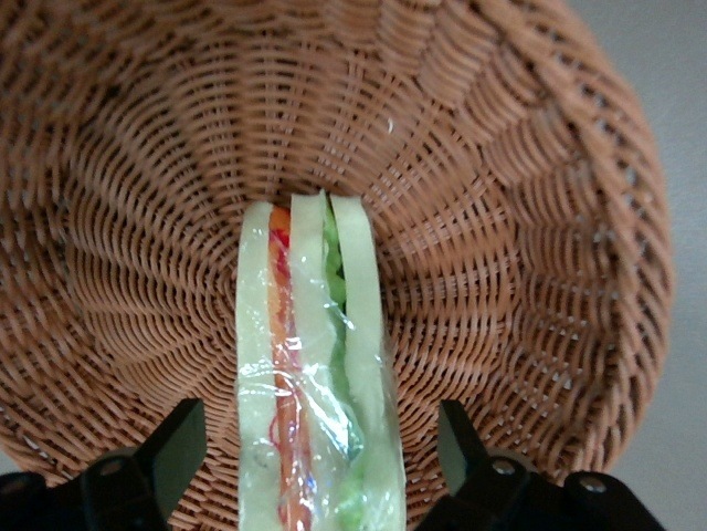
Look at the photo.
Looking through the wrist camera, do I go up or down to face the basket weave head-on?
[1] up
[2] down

[1] up

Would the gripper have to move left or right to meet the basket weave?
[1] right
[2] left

[1] right

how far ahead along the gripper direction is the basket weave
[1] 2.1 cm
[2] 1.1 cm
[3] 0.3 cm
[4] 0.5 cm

[1] 2.1 cm

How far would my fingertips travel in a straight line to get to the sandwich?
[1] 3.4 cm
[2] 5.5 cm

[1] 3.4 cm

